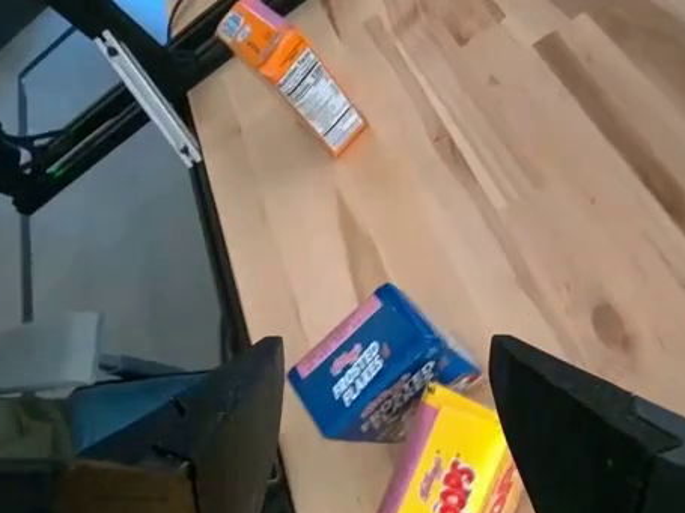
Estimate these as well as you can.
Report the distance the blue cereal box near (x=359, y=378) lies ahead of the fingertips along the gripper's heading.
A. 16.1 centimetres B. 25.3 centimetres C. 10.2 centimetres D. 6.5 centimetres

C

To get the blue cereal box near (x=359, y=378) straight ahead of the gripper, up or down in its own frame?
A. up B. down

B

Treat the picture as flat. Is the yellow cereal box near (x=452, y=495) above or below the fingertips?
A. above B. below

B

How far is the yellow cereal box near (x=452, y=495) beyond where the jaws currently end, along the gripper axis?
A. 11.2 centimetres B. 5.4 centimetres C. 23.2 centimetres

B

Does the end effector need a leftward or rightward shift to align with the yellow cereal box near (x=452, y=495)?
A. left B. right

B

